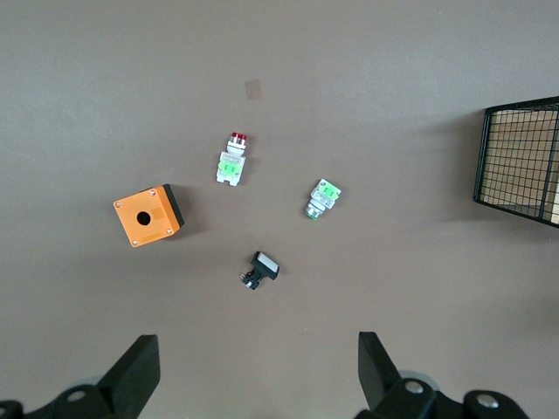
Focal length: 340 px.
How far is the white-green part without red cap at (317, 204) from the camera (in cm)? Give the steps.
Actual size ≈ 6.6 cm
Edges: (309, 217), (332, 184)
Apparent size = sqrt((332 - 309)^2 + (217 - 184)^2) = 40 px
Distance from the camera = focal length * actual size / apparent size = 340 * 6.6 / 40 = 56.1 cm
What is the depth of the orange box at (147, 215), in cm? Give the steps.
Actual size ≈ 8.9 cm
Edges: (122, 225), (177, 205)
Apparent size = sqrt((177 - 122)^2 + (225 - 205)^2) = 59 px
Distance from the camera = focal length * actual size / apparent size = 340 * 8.9 / 59 = 51.3 cm
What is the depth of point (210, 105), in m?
0.543
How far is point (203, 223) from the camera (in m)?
0.584
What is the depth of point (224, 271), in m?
0.603
